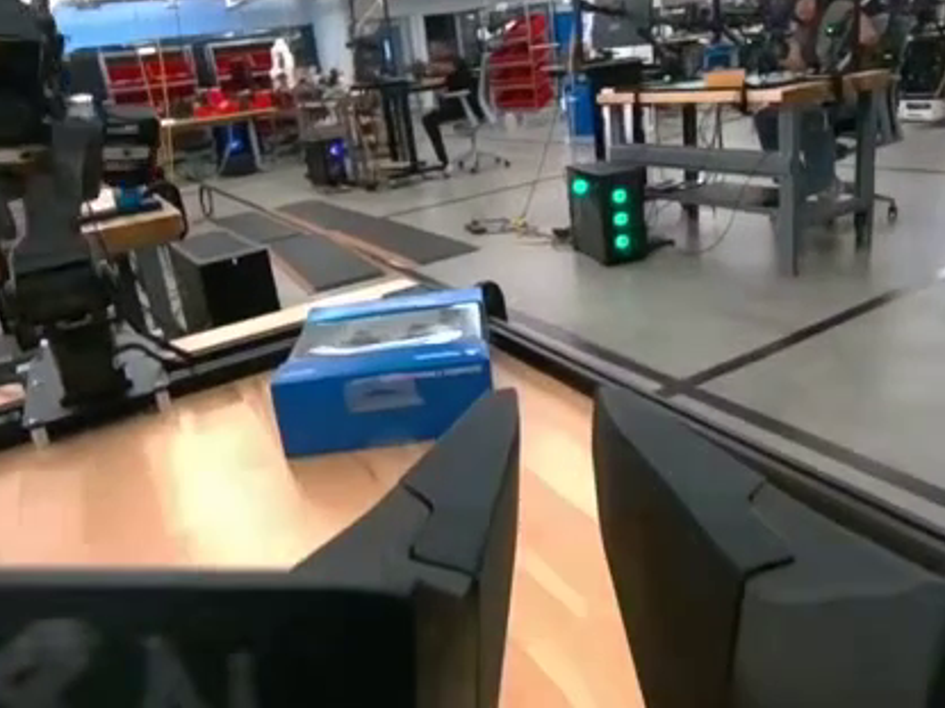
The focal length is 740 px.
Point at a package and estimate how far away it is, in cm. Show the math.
Position in the image: (381, 372)
Opposite edges: (272, 387), (490, 355)
Size in pixels = sqrt((490 - 272)^2 + (387 - 355)^2) = 220 px
Actual size ≈ 17.1 cm
Depth = focal length * actual size / size in pixels = 740 * 17.1 / 220 = 57.5 cm
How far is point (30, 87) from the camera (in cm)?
46.2
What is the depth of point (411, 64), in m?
5.542
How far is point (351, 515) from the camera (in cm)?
49.7
